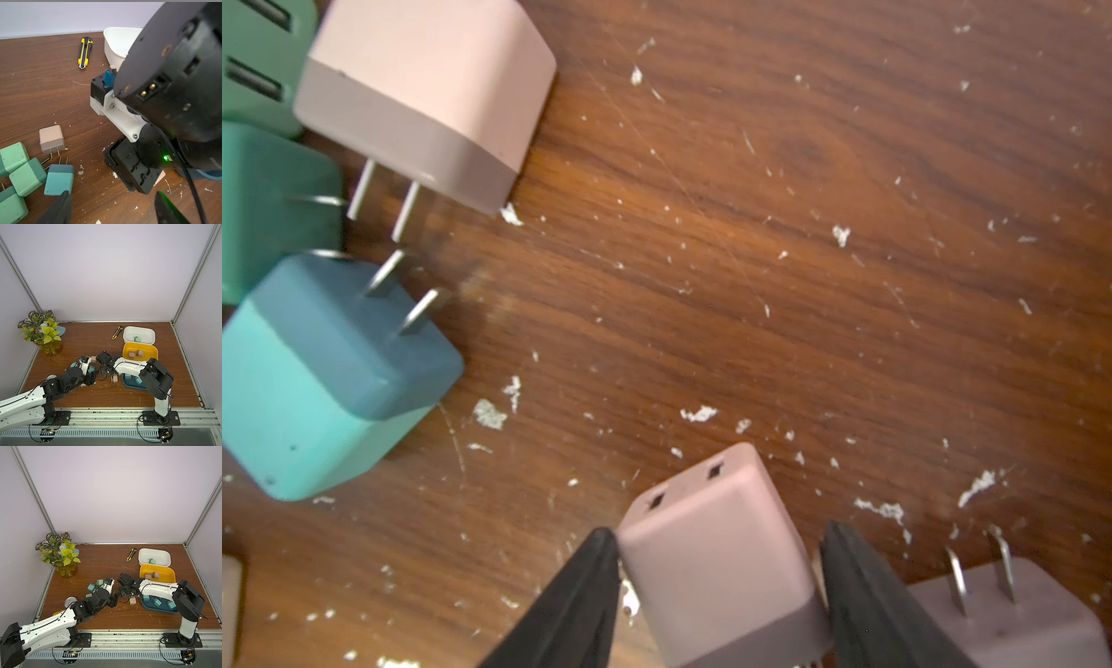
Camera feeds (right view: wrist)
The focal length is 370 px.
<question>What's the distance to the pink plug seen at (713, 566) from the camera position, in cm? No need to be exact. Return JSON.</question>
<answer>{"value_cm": 8}</answer>
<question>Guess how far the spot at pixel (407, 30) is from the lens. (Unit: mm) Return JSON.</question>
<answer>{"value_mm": 100}</answer>
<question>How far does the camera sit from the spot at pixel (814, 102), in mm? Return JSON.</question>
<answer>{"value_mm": 113}</answer>
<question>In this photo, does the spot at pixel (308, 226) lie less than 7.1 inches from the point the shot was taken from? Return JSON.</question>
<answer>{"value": true}</answer>
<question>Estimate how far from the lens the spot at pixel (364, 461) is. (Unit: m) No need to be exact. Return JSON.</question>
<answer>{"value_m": 0.12}</answer>
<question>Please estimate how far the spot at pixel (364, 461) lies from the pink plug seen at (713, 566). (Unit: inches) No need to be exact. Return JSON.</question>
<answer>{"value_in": 4}</answer>
